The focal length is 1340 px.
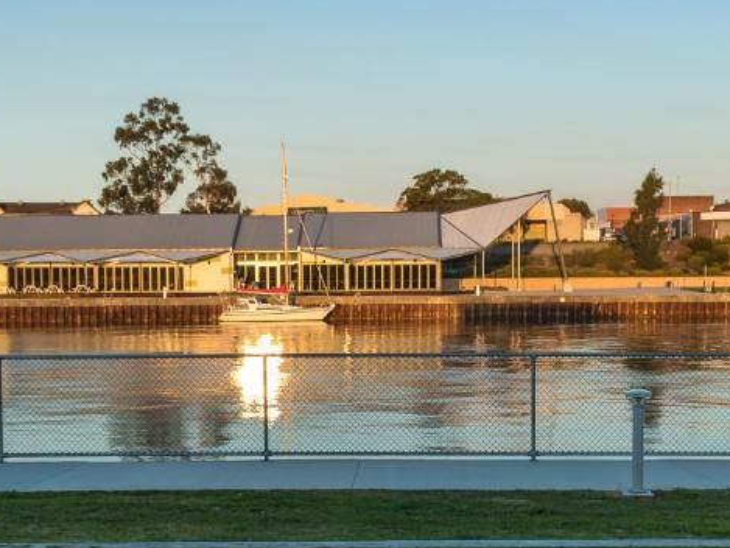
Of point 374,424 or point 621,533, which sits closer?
point 621,533

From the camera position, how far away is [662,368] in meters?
39.8

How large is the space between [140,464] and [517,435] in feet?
27.5

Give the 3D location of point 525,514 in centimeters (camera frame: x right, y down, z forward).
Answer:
(127, 190, 1050)

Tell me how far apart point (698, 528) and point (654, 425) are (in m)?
12.6

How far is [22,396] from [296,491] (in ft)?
63.7

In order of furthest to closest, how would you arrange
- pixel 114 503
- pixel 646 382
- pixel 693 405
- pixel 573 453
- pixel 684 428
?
1. pixel 646 382
2. pixel 693 405
3. pixel 684 428
4. pixel 573 453
5. pixel 114 503

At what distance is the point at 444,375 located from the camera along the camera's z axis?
35.6 meters

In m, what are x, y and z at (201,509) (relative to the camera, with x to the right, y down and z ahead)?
(-1.34, 1.93, 10.79)

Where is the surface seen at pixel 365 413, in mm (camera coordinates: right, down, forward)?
(-1, 2631, 25083)

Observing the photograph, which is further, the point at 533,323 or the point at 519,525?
the point at 533,323

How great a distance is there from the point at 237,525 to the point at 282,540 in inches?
34.3

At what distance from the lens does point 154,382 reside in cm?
3395

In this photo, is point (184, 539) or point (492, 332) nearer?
point (184, 539)

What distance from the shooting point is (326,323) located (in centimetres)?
6732

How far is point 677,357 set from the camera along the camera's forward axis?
14.4m

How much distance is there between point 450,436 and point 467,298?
54.6 metres

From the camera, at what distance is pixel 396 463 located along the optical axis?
13.7 metres

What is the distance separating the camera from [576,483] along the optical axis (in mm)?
12229

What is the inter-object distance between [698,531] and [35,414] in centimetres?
1805

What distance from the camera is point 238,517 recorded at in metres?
10.4

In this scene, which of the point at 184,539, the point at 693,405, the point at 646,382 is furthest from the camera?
the point at 646,382

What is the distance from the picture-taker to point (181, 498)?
11.4m
